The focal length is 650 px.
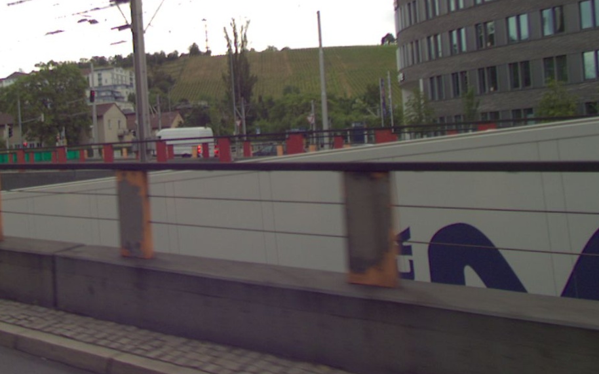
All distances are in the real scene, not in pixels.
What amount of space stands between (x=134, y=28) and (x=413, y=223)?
64.0ft

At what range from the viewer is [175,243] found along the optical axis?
6.92 metres

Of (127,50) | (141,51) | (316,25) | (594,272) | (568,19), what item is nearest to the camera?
(594,272)

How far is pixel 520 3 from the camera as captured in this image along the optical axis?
2175 inches

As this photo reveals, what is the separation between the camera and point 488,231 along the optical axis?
5.29 meters

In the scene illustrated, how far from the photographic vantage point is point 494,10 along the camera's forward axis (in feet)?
185

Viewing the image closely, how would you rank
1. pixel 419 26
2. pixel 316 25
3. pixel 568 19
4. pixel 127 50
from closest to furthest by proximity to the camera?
pixel 127 50
pixel 568 19
pixel 316 25
pixel 419 26

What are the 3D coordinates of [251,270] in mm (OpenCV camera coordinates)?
(-484, 782, 6382)

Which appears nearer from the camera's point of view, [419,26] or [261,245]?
[261,245]

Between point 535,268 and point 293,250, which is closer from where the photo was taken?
point 535,268

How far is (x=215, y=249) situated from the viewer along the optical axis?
6635 mm

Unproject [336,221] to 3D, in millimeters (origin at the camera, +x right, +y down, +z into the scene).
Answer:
(295, 290, 5959)

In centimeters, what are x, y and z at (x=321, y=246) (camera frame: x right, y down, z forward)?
(17, 51, 606)

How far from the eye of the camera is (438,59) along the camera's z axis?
61.7 metres

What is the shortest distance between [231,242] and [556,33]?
52.3 metres

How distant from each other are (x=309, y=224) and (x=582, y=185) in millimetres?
2133

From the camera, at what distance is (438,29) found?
61093 millimetres

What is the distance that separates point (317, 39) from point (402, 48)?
1187cm

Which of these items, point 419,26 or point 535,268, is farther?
point 419,26

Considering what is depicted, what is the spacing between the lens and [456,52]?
59673 mm

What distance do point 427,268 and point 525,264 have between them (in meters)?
0.71

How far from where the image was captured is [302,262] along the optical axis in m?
6.13

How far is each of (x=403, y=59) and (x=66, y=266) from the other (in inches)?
2440
